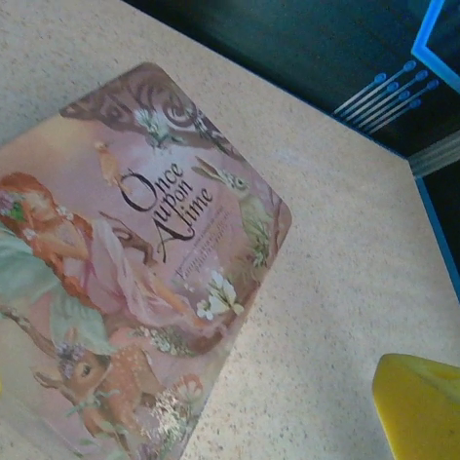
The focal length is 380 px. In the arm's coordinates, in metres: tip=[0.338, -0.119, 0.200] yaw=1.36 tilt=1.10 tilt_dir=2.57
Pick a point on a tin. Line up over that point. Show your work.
Tin: at (111, 263)
Where the gripper would land: (53, 402)
Offset right in the picture ≈ 0.020 m
Offset up in the picture ≈ 0.073 m
Picture right, in the arm's axes = (cos(yaw), sin(yaw)) = (cos(1.36), sin(1.36)) = (0.209, 0.978)
Picture up, in the arm's axes = (-sin(yaw), cos(yaw)) = (-0.978, 0.209)
Move = offset right × picture right + offset up × picture up = 0.020 × (0.209, 0.978) + 0.073 × (-0.978, 0.209) = (-0.067, 0.035) m
Target = tip + move = (0.338, -0.119) + (-0.067, 0.035) = (0.271, -0.084) m
Length of the move = √((-0.067)² + 0.035²) = 0.076 m
Already lined up (within 0.02 m)? 0.076 ≥ 0.02, so no
